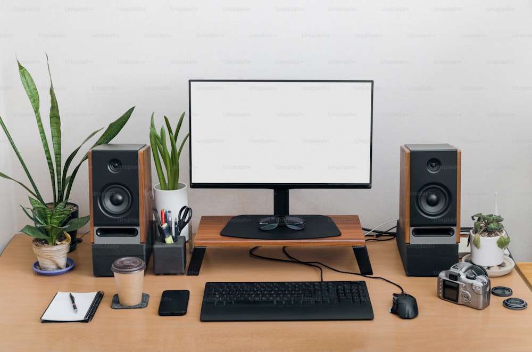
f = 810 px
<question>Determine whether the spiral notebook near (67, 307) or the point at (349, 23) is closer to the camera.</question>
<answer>the spiral notebook near (67, 307)</answer>
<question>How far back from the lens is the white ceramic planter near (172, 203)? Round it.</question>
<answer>roughly 2.4 m</answer>
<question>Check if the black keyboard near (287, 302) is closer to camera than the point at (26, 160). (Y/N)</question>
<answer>Y</answer>
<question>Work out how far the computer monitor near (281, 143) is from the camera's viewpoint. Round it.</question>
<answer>roughly 2.3 m</answer>
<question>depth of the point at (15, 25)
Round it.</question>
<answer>roughly 2.5 m</answer>
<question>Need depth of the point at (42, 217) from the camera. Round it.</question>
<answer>roughly 2.3 m</answer>
